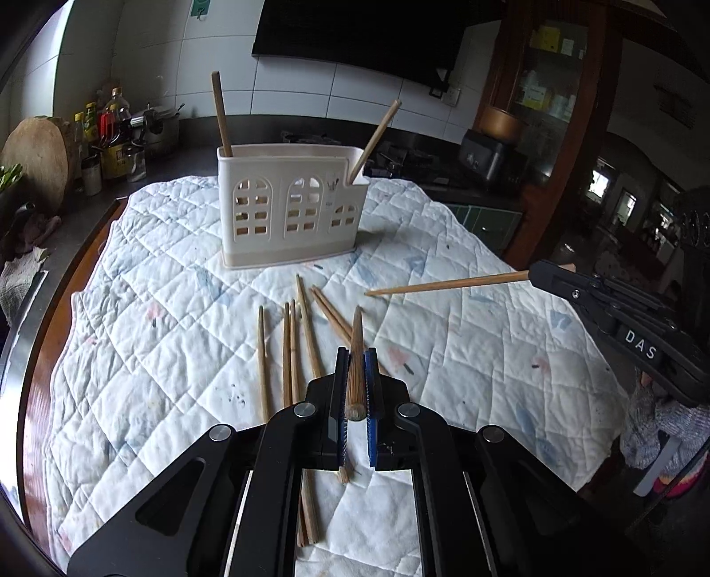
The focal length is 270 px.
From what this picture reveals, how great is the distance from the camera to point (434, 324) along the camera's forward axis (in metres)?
0.318

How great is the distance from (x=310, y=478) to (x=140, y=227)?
17.77 inches

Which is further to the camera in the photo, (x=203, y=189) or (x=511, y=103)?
(x=511, y=103)

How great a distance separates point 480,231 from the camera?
1056 millimetres

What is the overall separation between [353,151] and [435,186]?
632 mm

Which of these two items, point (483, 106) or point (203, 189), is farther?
point (483, 106)

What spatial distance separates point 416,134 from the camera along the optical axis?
120.3 cm

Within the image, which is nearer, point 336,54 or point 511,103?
point 336,54

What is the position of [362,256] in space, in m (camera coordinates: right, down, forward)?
(0.006, -0.045, 0.403)

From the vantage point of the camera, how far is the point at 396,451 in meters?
0.062

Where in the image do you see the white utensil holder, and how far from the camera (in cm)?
(289, 209), 30.1 cm

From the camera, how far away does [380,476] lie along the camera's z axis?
0.174m

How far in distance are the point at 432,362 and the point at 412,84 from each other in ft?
4.248

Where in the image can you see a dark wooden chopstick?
(356, 355)

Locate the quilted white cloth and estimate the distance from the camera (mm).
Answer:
[155,355], 205 mm

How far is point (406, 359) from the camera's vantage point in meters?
0.269

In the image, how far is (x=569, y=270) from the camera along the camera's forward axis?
0.447 feet

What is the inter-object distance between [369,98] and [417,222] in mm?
863

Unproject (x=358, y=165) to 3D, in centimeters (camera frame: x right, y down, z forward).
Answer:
(0.1, -14.0, 29.5)

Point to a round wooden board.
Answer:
(37, 159)

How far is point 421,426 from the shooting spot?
0.065 m
